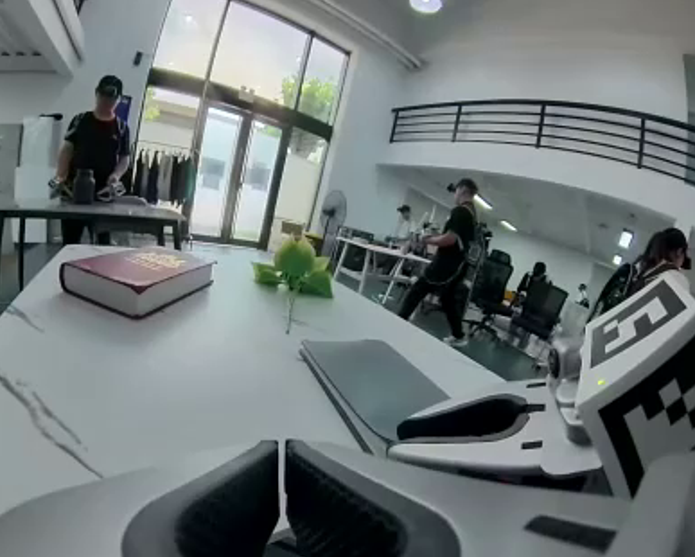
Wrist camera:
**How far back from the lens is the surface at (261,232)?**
Approximately 500.5 cm

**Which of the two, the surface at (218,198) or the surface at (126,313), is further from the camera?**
The surface at (218,198)

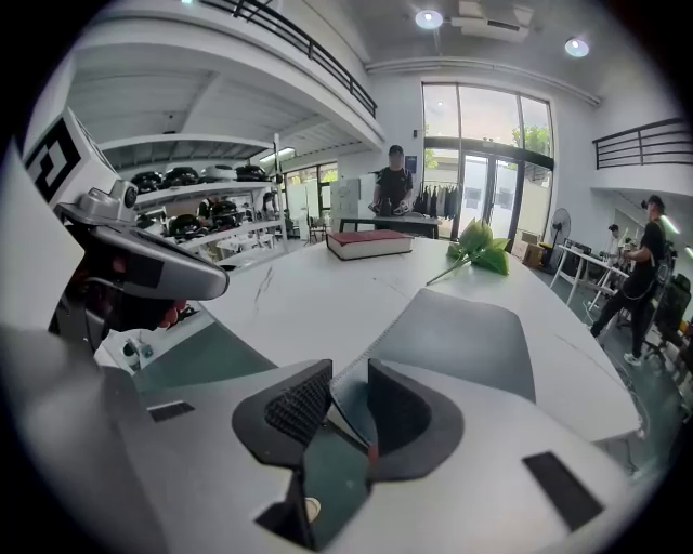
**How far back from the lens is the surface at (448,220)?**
Approximately 363.9 cm

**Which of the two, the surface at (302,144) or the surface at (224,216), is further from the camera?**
The surface at (302,144)

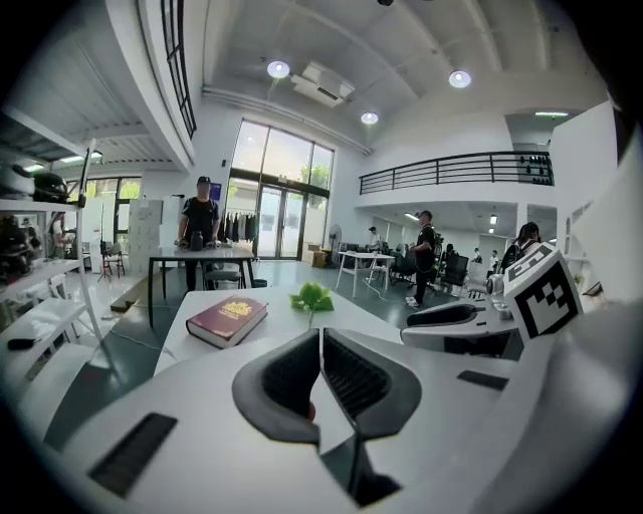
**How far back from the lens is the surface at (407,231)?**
Approximately 638.4 cm

